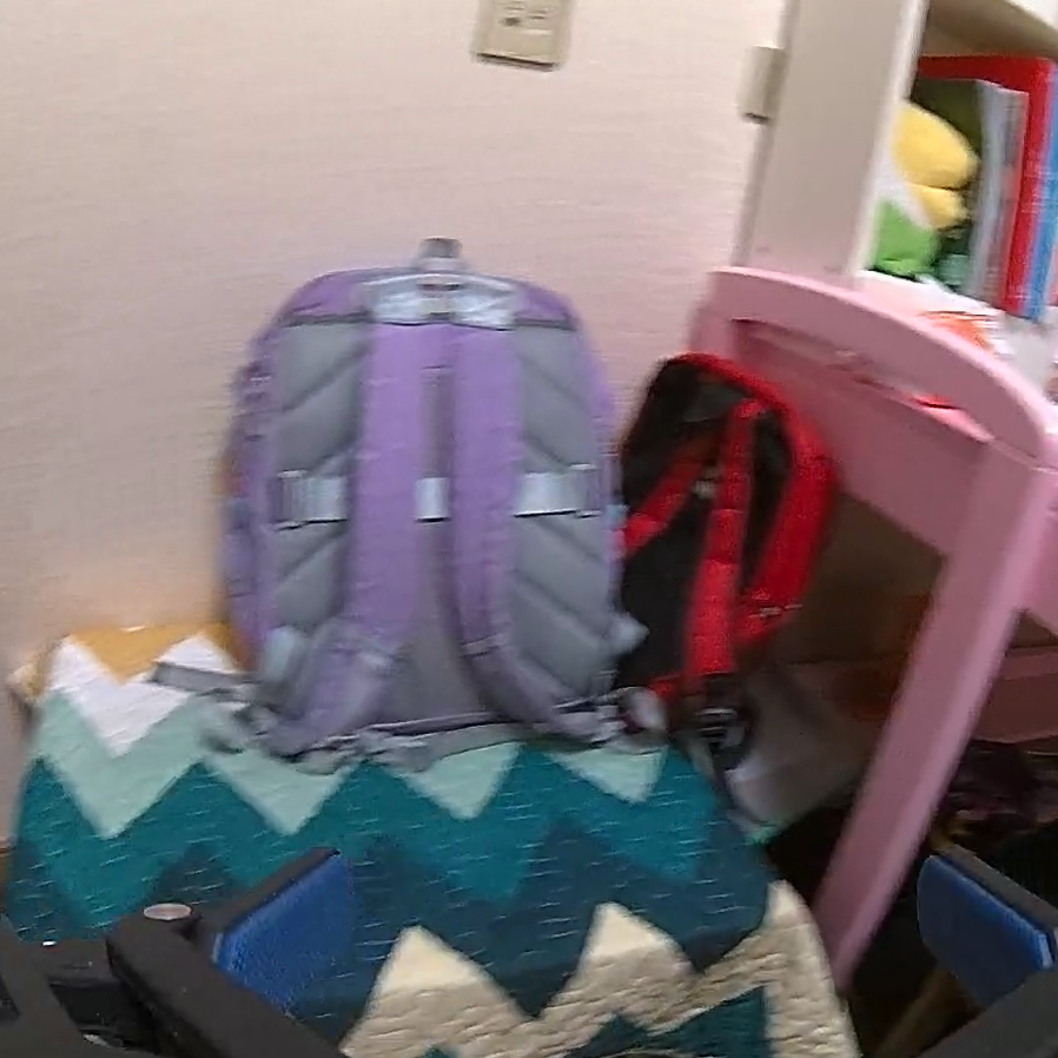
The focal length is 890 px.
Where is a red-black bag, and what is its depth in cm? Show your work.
Location: (728, 483)
Endpoints: (645, 687), (766, 382)
Span in the image = √((766 - 645)² + (687 - 382)²) = 328 px
True span ≈ 30.9 cm
Distance = focal length · true span / span in the image = 890 · 30.9 / 328 = 83.8 cm
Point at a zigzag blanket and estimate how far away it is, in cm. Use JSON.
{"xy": [559, 908], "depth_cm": 64.5}
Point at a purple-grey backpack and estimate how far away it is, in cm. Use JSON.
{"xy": [421, 504], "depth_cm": 74.3}
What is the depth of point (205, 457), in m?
0.820
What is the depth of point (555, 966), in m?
0.595
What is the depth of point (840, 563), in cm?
121.3
